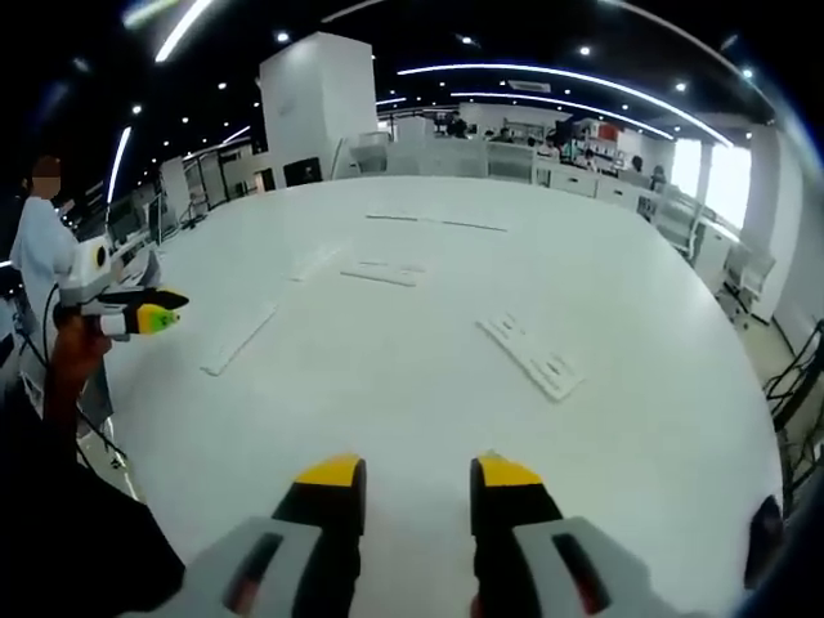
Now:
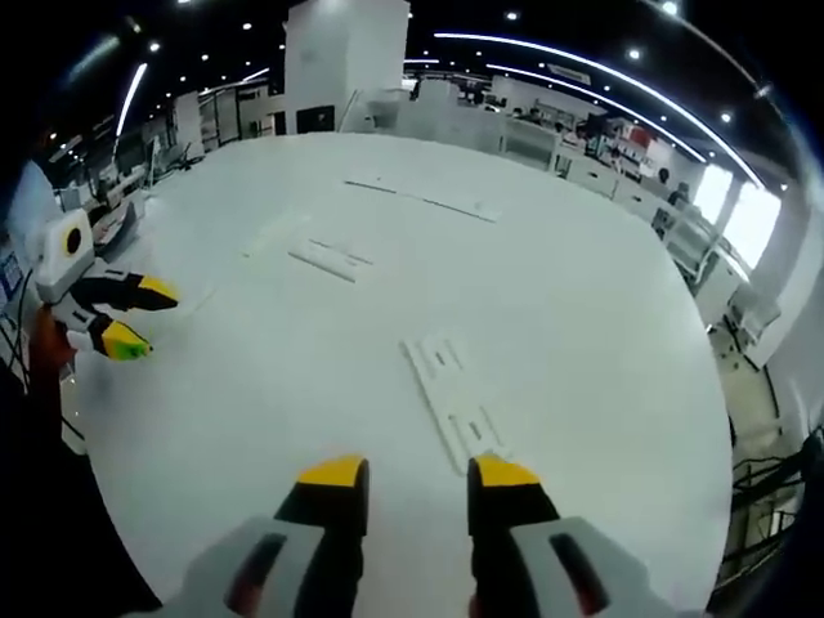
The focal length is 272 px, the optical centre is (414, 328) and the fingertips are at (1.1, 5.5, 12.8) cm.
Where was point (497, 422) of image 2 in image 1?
[568, 382]
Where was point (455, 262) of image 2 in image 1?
[489, 263]
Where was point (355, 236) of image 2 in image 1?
[399, 254]
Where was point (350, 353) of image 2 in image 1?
[434, 336]
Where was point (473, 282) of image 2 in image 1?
[509, 275]
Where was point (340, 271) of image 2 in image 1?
[397, 280]
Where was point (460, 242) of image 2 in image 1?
[487, 249]
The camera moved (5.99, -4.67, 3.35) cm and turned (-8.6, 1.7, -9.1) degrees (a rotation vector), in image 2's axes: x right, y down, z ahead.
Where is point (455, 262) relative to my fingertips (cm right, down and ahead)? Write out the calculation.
In image 1: (489, 263)
Lens distortion: too large to triangulate
Depth ≈ 29.3 cm
Right of the camera ≈ 4.5 cm
Down from the camera ≈ -7.3 cm
From the fingertips = (right, down, depth) - fingertips = (4.5, -7.3, 29.3) - (1.1, 5.5, 12.8) = (3.4, -12.8, 16.5) cm
Between the fingers? no
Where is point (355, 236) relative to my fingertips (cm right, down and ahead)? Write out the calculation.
In image 1: (399, 254)
Lens distortion: small
Corrected for the turn = (399, 254) rotated by (8.6, -1.7, 9.1) degrees = (406, 206)
Disparity in x = 406 - 355 = 51 px
Pixels from centre = 406 - 414 = -8 px
Depth = (focal length × move right - pixels from centre × move ahead) / disparity = (272 × 5.99 - (-8) × 3.35) / 51 = (1629.28 - (-26.8)) / 51 = 1656.08 / 51 = 32.5 cm
Right of the camera ≈ -7.4 cm
Down from the camera ≈ -11.6 cm
From the fingertips = (right, down, depth) - fingertips = (-7.4, -11.6, 32.5) - (1.1, 5.5, 12.8) = (-8.5, -17.1, 19.7) cm
Between the fingers? no
